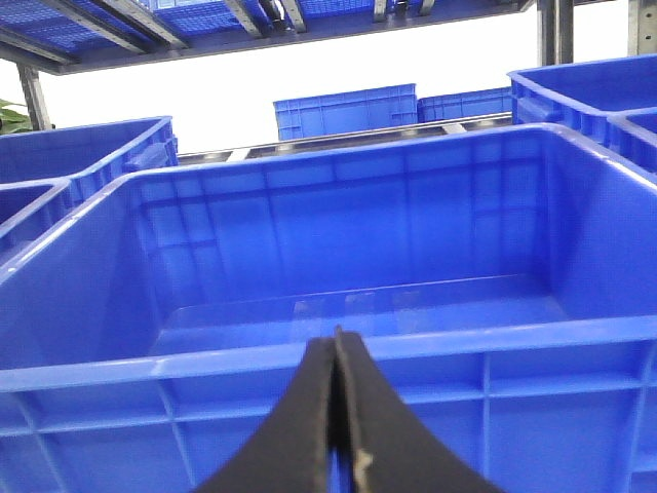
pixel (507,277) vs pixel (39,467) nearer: pixel (39,467)
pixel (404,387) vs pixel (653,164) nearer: pixel (404,387)
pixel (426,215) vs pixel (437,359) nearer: pixel (437,359)
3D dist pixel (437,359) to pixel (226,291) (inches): 15
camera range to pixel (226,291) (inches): 22
